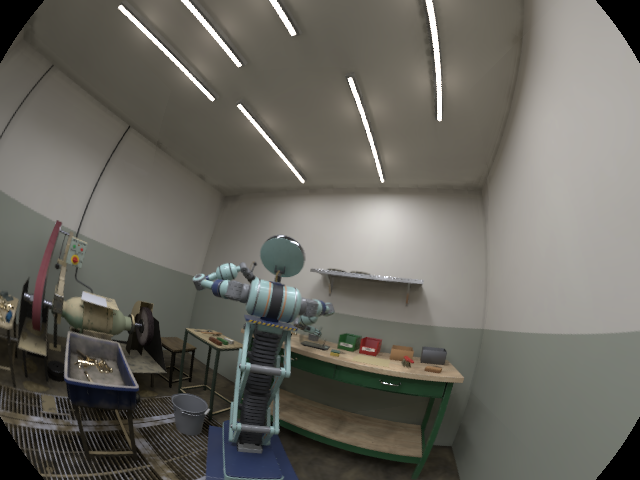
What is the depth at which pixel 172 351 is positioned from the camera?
62.93 inches

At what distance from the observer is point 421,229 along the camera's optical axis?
202.1cm

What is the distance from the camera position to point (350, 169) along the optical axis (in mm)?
2163

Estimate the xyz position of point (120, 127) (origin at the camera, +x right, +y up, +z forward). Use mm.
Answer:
(-2380, 1342, 1604)

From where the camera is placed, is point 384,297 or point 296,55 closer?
point 296,55

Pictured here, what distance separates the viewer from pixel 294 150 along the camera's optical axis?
202.9 centimetres

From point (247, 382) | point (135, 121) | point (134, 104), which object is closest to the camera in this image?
point (247, 382)

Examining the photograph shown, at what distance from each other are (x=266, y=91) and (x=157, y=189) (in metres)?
1.995

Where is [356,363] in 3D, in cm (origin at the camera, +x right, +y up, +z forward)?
(23.6, -79.8, 125.7)

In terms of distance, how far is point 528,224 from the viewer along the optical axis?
0.892m

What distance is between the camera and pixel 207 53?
39.25 inches

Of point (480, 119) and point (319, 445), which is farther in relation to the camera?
point (319, 445)

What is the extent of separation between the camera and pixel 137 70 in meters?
1.006

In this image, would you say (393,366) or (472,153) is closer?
(393,366)

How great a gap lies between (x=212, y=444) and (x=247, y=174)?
9.149ft

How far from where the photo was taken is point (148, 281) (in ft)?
7.252

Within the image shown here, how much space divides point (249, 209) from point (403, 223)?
82.46 inches

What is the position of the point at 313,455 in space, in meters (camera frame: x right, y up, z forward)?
(-0.050, -1.654, 1.113)

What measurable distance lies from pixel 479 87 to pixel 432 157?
0.822 meters

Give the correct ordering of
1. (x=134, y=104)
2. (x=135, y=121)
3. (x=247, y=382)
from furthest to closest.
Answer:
(x=135, y=121) → (x=134, y=104) → (x=247, y=382)

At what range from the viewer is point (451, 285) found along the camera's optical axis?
5.684 feet

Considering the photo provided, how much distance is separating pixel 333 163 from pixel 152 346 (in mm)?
2564

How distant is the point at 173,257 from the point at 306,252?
1.886 m
